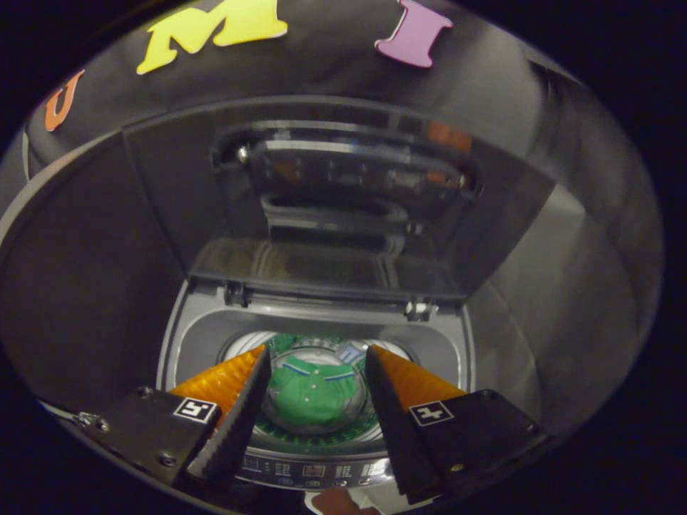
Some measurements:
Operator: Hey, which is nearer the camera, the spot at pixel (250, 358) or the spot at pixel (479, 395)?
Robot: The nearer to the camera, of the spot at pixel (250, 358) and the spot at pixel (479, 395), is the spot at pixel (479, 395).
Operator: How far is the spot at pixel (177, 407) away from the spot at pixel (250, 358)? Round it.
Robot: The distance of the spot at pixel (177, 407) from the spot at pixel (250, 358) is about 7 cm.
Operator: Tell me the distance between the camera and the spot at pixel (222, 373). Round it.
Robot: From the viewpoint of this photo, the spot at pixel (222, 373) is 10 cm away.
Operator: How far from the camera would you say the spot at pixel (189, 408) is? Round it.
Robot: Judging by eye, the spot at pixel (189, 408) is 5 cm from the camera.
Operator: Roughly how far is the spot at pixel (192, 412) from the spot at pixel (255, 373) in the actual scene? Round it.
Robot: The vector from the spot at pixel (192, 412) to the spot at pixel (255, 373) has a length of 6 cm.
